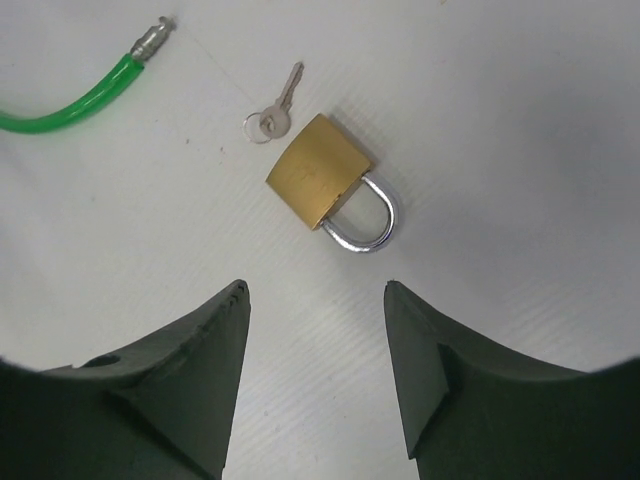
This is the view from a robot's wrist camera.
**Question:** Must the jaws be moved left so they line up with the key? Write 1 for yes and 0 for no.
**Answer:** 1

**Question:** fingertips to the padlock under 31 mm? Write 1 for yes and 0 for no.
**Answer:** 0

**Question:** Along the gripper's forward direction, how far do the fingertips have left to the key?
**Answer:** The key lies ahead of the gripper tips, along the gripper axis, by 114 mm.

